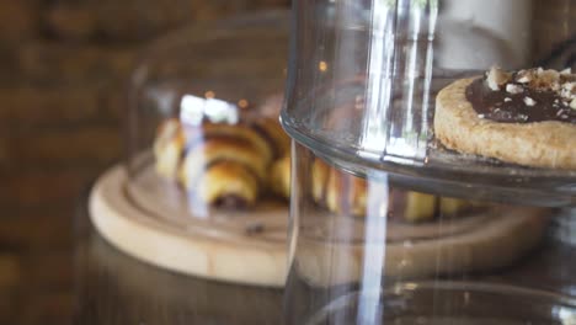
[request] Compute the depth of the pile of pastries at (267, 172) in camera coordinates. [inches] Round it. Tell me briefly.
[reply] The pile of pastries at (267, 172) is at a depth of 40in.
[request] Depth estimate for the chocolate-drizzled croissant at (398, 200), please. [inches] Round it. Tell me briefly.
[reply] Along the camera's viewing axis, the chocolate-drizzled croissant at (398, 200) is 33in out.
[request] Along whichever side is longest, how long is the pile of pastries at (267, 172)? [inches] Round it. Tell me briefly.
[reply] Along its longest axis, the pile of pastries at (267, 172) measures 10in.
